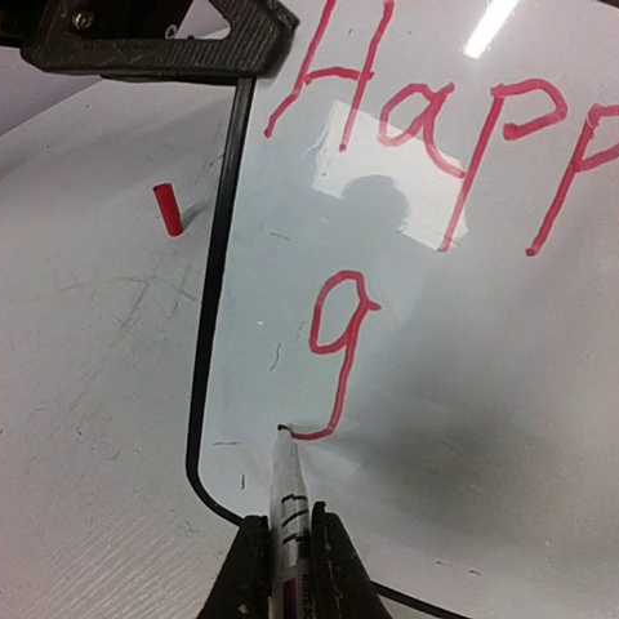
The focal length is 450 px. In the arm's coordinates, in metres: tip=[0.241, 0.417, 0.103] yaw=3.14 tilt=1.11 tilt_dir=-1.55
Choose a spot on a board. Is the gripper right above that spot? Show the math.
Board: pixel (504, 426)
Spot straight below the gripper: (306, 566)
Gap right in the picture ≈ 0.057 m
Gap up in the picture ≈ 0.024 m
Picture right, in the arm's axes = (cos(yaw), sin(yaw)) = (cos(3.14), sin(3.14)) = (-1.000, 0.002)
Picture up, in the arm's axes = (-sin(yaw), cos(yaw)) = (-0.002, -1.000)
Move = gap right × picture right + gap up × picture up = 0.057 × (-1.000, 0.002) + 0.024 × (-0.002, -1.000) = (-0.057, -0.024) m
New position = tip + move = (0.241, 0.417) + (-0.057, -0.024) = (0.184, 0.393) m
Distance to move = √((-0.057)² + (-0.024)²) = 0.062 m
Lined up (within 0.02 m)? 0.062 ≥ 0.02, so no
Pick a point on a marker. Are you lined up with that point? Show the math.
Marker: pixel (285, 471)
Spot straight below the gripper: (306, 566)
Gap right in the picture ≈ -0.004 m
Gap up in the picture ≈ 0.018 m
Picture right, in the arm's axes = (cos(yaw), sin(yaw)) = (cos(3.14), sin(3.14)) = (-1.000, 0.002)
Picture up, in the arm's axes = (-sin(yaw), cos(yaw)) = (-0.002, -1.000)
Move = gap right × picture right + gap up × picture up = -0.004 × (-1.000, 0.002) + 0.018 × (-0.002, -1.000) = (0.004, -0.018) m
New position = tip + move = (0.241, 0.417) + (0.004, -0.018) = (0.245, 0.399) m
Distance to move = √(0.004² + (-0.018)²) = 0.018 m
Lined up (within 0.02 m)? 0.018 < 0.02, so yes
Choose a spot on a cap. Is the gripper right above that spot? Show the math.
Cap: pixel (167, 210)
Spot straight below the gripper: (306, 566)
Gap right in the picture ≈ -0.087 m
Gap up in the picture ≈ 0.212 m
Picture right, in the arm's axes = (cos(yaw), sin(yaw)) = (cos(3.14), sin(3.14)) = (-1.000, 0.002)
Picture up, in the arm's axes = (-sin(yaw), cos(yaw)) = (-0.002, -1.000)
Move = gap right × picture right + gap up × picture up = -0.087 × (-1.000, 0.002) + 0.212 × (-0.002, -1.000) = (0.087, -0.212) m
New position = tip + move = (0.241, 0.417) + (0.087, -0.212) = (0.328, 0.205) m
Distance to move = √(0.087² + (-0.212)²) = 0.229 m
Lined up (within 0.02 m)? 0.229 ≥ 0.02, so no
